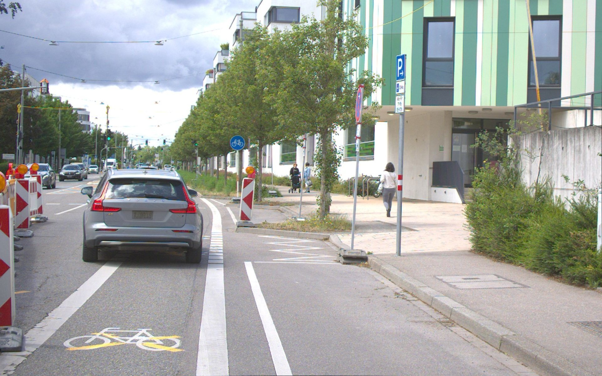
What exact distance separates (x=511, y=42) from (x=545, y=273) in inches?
975

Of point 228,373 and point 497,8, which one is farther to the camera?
point 497,8

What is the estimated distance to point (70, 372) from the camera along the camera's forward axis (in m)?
8.36

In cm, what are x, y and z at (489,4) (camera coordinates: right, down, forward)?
(686, -642, 3868)

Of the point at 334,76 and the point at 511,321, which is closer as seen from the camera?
the point at 511,321

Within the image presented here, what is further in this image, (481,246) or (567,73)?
(567,73)

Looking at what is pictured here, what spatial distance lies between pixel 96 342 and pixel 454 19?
104 feet

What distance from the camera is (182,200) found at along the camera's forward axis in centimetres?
1757

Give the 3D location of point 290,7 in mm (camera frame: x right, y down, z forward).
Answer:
(-594, -12110, 74290)

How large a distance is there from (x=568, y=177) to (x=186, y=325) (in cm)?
765

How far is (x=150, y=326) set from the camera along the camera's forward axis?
35.2 ft

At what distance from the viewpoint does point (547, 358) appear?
846 cm

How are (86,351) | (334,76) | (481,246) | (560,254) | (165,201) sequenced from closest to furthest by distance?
(86,351), (560,254), (165,201), (481,246), (334,76)

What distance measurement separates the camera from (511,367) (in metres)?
8.78

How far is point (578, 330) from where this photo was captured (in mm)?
9847

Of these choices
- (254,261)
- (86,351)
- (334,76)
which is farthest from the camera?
(334,76)

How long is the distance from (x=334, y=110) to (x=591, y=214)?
40.8 feet

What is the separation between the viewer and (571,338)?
950cm

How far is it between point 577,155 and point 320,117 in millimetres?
10439

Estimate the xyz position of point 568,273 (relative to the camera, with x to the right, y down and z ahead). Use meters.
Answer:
(3.45, 1.13, 13.76)

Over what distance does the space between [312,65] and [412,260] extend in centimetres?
1038

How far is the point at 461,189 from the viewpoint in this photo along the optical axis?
133 ft

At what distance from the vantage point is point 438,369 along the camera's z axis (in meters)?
8.42
